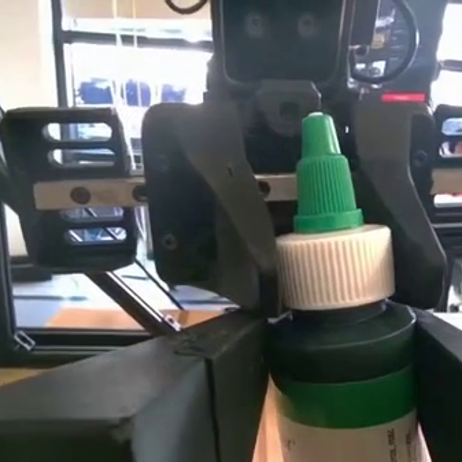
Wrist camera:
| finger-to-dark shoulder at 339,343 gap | 23 mm |
